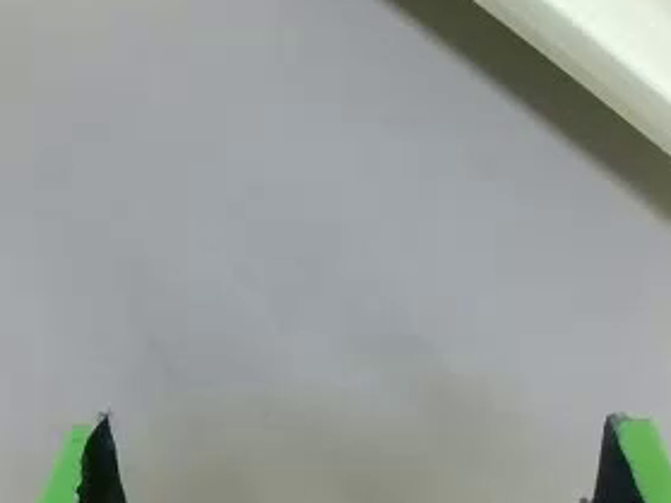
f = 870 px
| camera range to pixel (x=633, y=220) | 27.0 centimeters |
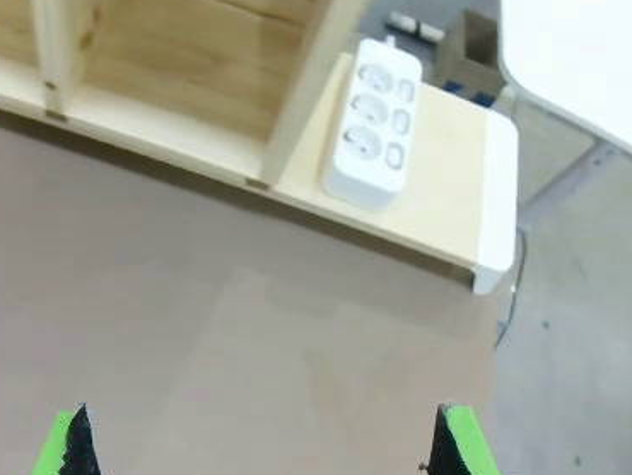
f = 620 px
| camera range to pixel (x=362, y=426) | 54.1 centimeters |
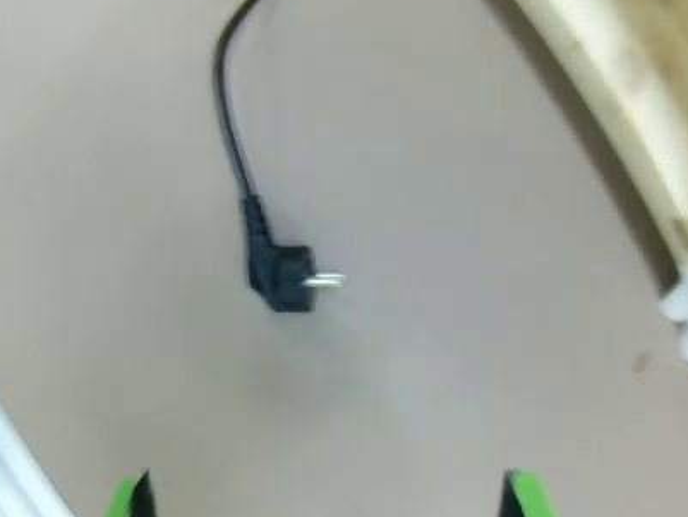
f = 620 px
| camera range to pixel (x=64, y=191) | 34.2 centimeters |
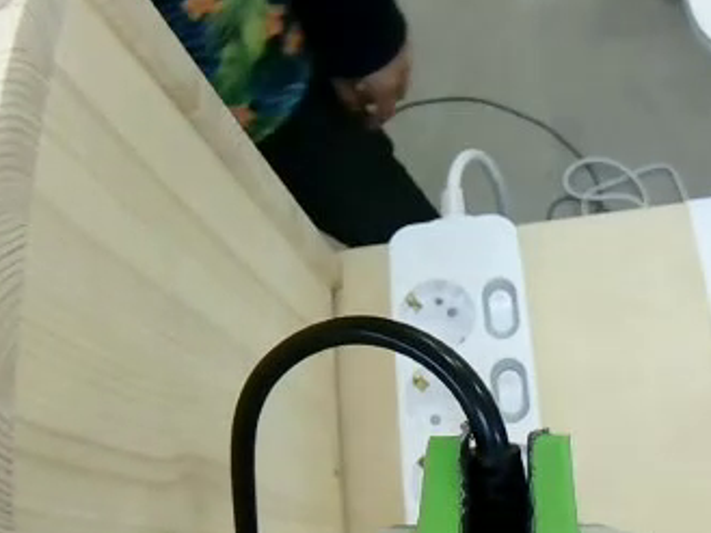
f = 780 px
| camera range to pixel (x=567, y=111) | 150.7 centimeters |
